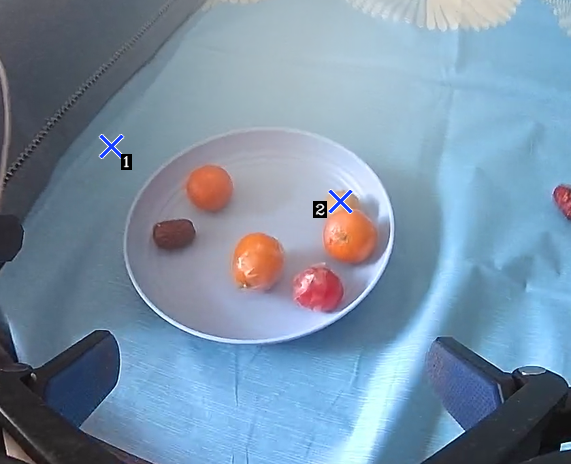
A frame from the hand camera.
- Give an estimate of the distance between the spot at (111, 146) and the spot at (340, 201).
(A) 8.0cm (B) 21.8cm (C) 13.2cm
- B
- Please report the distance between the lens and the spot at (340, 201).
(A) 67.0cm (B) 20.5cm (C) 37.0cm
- C
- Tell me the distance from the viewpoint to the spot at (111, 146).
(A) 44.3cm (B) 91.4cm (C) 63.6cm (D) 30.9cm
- A
